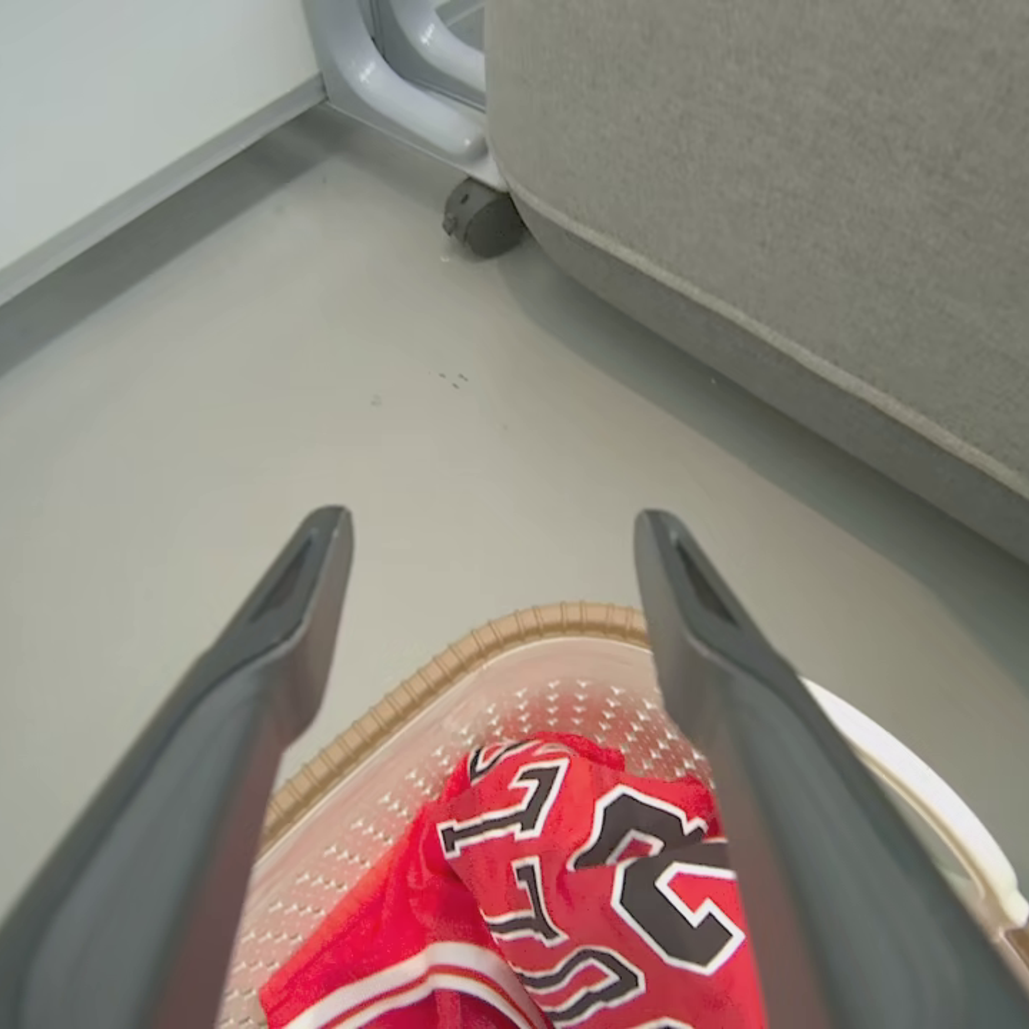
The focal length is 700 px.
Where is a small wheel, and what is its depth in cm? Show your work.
Pixel: (480, 219)
Edge pixels: (460, 181), (498, 257)
Apparent size = √((498 - 460)² + (257 - 181)²) = 85 px
True size ≈ 6.1 cm
Distance from the camera = focal length · true size / apparent size = 700 · 6.1 / 85 = 50.2 cm
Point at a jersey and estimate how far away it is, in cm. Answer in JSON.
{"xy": [586, 888], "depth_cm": 21.8}
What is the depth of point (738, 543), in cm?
40.8
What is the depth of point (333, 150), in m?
0.610
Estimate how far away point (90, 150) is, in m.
0.447
